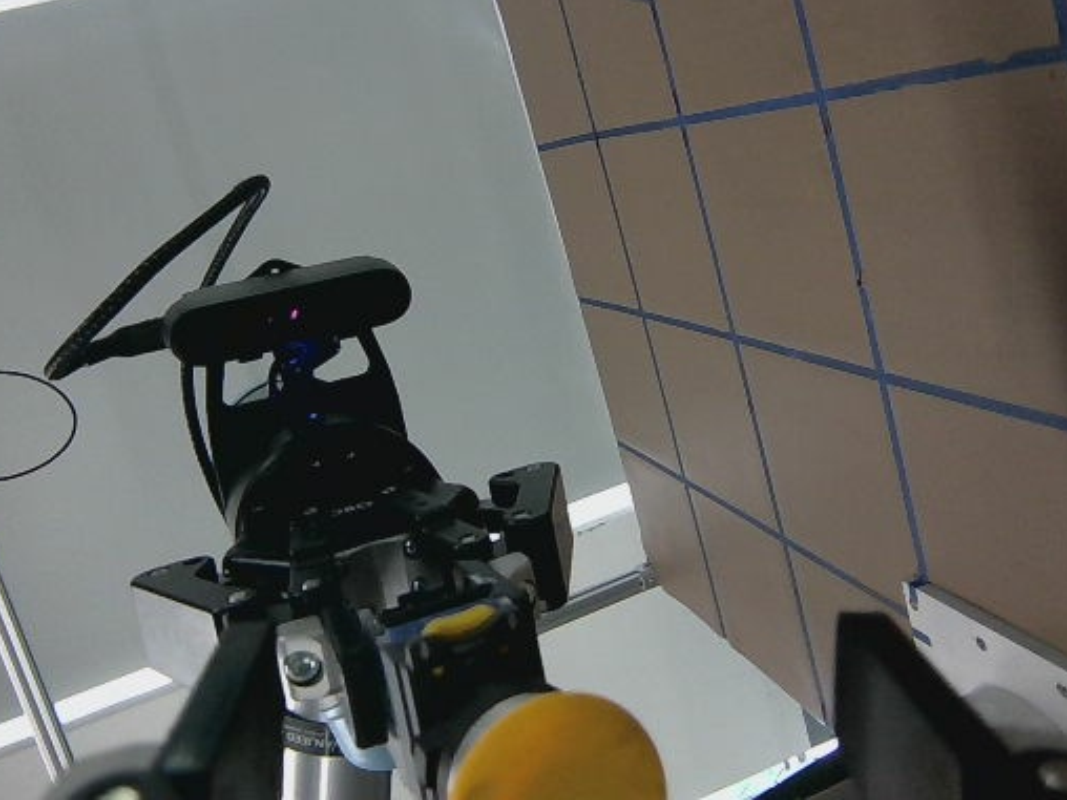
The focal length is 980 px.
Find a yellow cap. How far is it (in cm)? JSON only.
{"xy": [566, 746], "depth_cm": 15.3}
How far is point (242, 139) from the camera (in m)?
2.302
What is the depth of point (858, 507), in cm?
90.6
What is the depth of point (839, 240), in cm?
80.1
